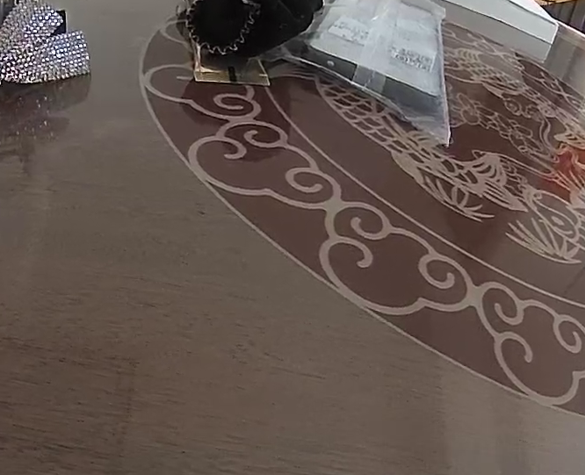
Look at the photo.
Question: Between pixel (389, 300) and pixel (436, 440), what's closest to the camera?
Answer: pixel (436, 440)

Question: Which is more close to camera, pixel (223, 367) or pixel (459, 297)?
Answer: pixel (223, 367)

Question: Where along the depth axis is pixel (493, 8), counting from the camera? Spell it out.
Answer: forty-six centimetres

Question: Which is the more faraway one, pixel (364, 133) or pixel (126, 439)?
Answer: pixel (364, 133)

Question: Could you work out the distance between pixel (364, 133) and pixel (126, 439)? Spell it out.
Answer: seventeen centimetres

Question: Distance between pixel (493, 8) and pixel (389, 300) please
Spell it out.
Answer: forty-one centimetres

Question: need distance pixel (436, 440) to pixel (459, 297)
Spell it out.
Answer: six centimetres

